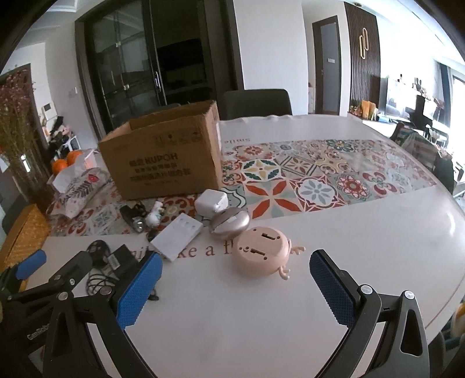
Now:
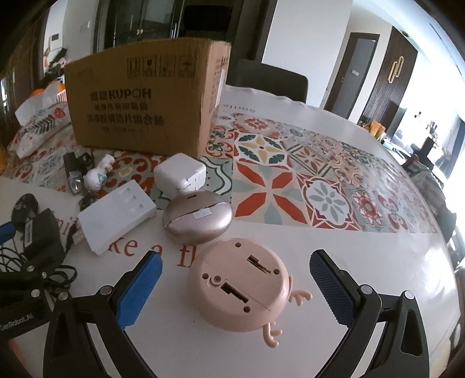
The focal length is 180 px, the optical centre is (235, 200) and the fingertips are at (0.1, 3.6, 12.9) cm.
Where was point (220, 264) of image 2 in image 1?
[247, 241]
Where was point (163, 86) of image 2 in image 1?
[184, 150]
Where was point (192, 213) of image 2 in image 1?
[226, 221]
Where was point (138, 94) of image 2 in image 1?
[167, 157]
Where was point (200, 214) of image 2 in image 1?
[231, 220]
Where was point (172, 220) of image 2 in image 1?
[215, 228]
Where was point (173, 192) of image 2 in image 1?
[210, 213]
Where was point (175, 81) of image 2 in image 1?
[191, 145]
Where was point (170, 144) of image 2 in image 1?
[198, 185]
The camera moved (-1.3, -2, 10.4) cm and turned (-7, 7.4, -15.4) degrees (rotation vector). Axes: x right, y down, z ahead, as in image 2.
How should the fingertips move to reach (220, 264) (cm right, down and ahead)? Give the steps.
In image 1: (247, 241)
Lens distortion: small
Corrected for the turn = (247, 241) rotated by (7, -7.4, 15.4) degrees = (216, 217)
Parallax in y = 217 - 264 = -47 px
Pixels from centre = 217 - 200 = 17 px
Depth = (focal length * move down - pixels from centre * move ahead) / parallax = (180 * (-2) - 17 * 10.4) / (-47) = (-360 - 176.8) / (-47) = -536.8 / (-47) = 11.4 cm
Right of the camera ~ -1.0 cm
Down from the camera ~ 4.3 cm
From the fingertips = (right, down, depth) - fingertips = (-1.0, 4.3, 11.4) - (0.1, 3.6, 12.9) = (-1.1, 0.7, -1.5) cm
If I closed now, would that point be between the fingertips? yes
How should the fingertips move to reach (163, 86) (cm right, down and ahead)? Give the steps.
In image 1: (184, 150)
Lens distortion: too large to triangulate
Depth by eye ~ 14.4 cm
Right of the camera ~ -7.3 cm
Down from the camera ~ -11.5 cm
From the fingertips = (right, down, depth) - fingertips = (-7.3, -11.5, 14.4) - (0.1, 3.6, 12.9) = (-7.4, -15.1, 1.5) cm
If I closed now, would that point be between the fingertips? no
